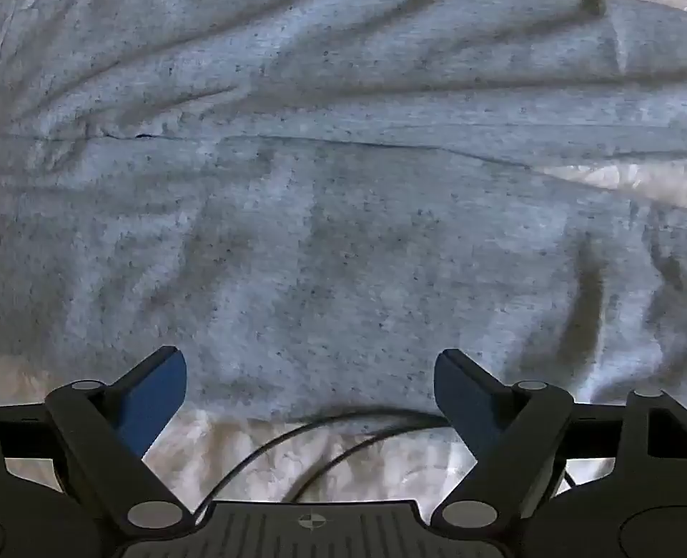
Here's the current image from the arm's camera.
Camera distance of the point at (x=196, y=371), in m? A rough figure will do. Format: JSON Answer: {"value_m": 0.34}
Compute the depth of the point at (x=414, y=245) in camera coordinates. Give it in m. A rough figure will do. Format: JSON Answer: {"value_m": 0.34}
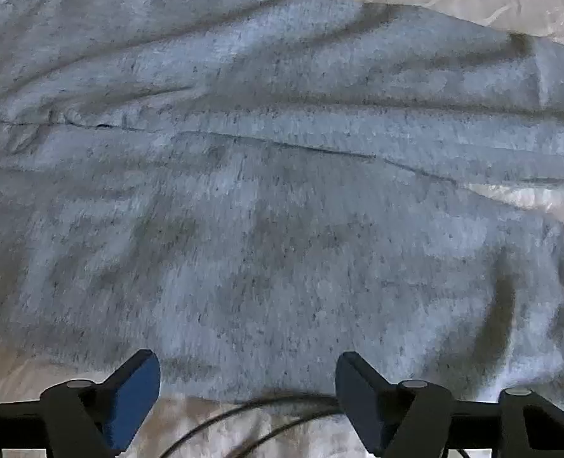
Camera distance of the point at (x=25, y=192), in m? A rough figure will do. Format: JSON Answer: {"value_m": 0.35}
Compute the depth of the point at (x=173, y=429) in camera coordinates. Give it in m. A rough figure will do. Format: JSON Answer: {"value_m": 0.30}
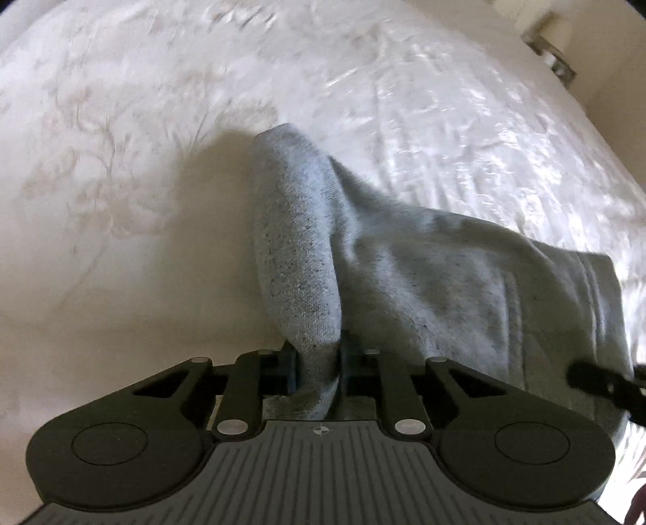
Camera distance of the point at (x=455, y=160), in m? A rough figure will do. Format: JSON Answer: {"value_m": 0.28}
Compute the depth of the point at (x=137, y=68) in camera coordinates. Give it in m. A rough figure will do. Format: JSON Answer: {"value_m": 0.21}
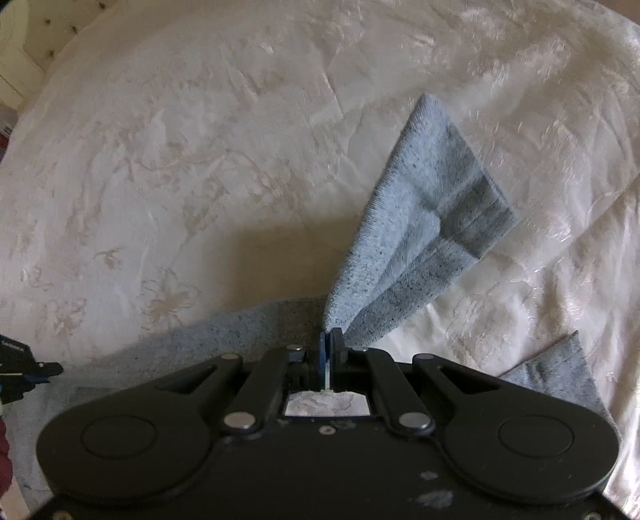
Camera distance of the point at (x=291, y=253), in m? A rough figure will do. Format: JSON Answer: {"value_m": 0.23}
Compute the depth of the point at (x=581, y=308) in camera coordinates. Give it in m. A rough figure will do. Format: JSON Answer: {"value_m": 0.18}
